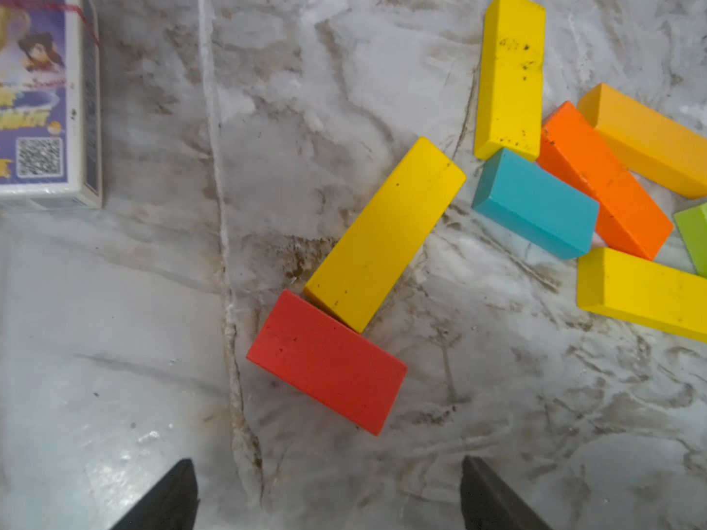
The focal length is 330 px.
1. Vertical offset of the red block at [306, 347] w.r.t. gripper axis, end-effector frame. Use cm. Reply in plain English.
About 1.2 centimetres up.
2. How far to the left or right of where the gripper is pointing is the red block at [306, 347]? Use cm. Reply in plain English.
Roughly 1.0 centimetres to the left.
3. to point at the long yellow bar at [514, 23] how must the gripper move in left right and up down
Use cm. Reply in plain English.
About 10.0 centimetres to the right and 13.0 centimetres up.
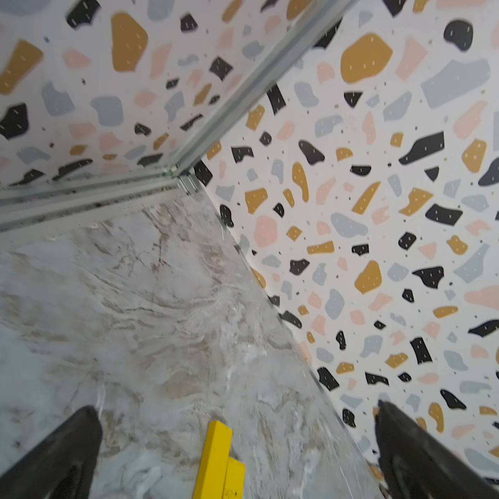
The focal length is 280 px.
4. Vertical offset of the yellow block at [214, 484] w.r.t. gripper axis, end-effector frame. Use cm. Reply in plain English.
About 26.0 centimetres down.
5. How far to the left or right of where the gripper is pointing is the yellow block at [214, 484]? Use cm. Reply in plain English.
Roughly 2.4 centimetres to the left.
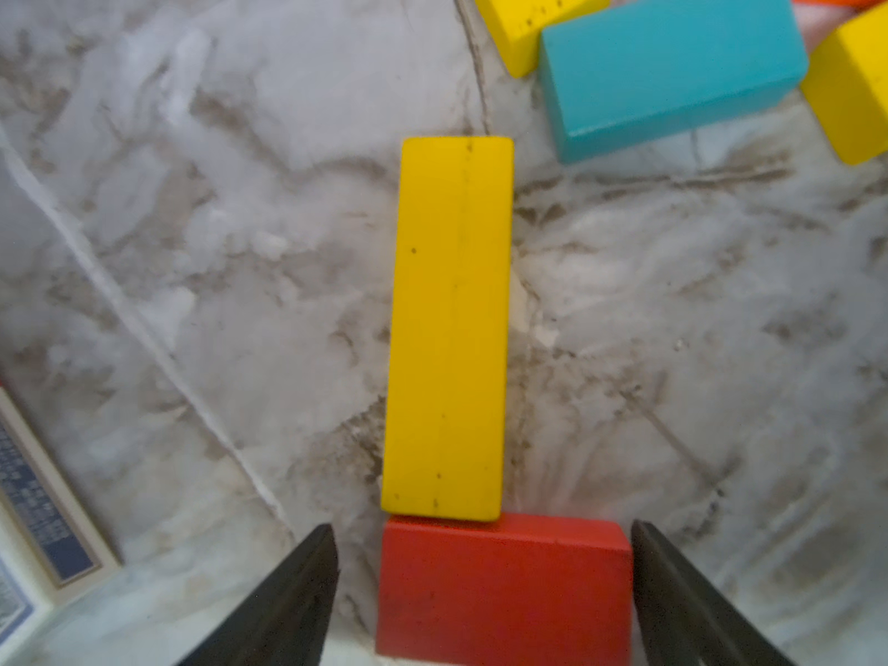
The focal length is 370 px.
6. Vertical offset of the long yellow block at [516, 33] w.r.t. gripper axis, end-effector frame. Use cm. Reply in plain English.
About 10.9 centimetres up.
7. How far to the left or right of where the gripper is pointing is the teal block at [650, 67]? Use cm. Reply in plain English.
Roughly 4.0 centimetres to the right.
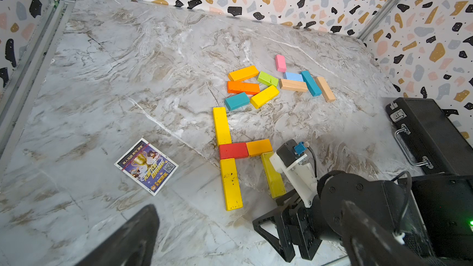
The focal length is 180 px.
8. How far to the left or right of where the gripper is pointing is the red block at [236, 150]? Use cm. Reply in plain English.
Roughly 2.6 centimetres to the left.
